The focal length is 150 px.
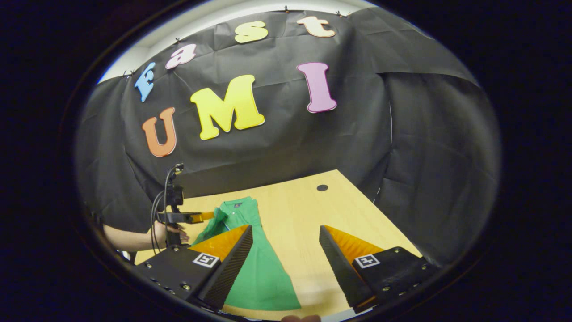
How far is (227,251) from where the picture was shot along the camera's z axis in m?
0.085

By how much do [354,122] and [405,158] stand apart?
1.212 feet

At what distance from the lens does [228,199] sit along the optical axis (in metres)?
0.650

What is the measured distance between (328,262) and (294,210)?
0.261 metres

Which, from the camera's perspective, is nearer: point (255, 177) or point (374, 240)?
point (374, 240)

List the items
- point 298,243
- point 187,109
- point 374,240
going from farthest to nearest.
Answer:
1. point 187,109
2. point 298,243
3. point 374,240

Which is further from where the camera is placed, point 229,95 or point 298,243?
point 229,95

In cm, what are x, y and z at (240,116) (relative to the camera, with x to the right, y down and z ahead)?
(-21.2, -25.4, 59.8)

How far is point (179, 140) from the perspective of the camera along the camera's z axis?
59.4 centimetres

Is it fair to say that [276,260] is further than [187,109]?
No

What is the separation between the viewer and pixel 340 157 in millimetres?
716

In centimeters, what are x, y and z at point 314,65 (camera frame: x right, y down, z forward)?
(13.4, -54.4, 51.8)

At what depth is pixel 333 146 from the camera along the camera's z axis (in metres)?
0.692

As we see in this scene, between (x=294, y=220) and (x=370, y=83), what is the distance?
2.726 ft

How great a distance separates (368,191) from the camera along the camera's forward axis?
81.3 cm

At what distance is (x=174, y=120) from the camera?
1.816 feet

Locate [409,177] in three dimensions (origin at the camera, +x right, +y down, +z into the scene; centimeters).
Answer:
(67.1, 7.6, 56.6)

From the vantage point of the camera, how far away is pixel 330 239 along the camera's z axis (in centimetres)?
10.8

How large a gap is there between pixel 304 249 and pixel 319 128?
22.54 inches

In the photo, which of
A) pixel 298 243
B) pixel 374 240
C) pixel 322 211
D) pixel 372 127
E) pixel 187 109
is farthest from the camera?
pixel 372 127

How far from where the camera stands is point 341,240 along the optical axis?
10.3cm

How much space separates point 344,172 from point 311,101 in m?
0.460

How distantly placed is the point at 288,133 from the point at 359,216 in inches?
19.47
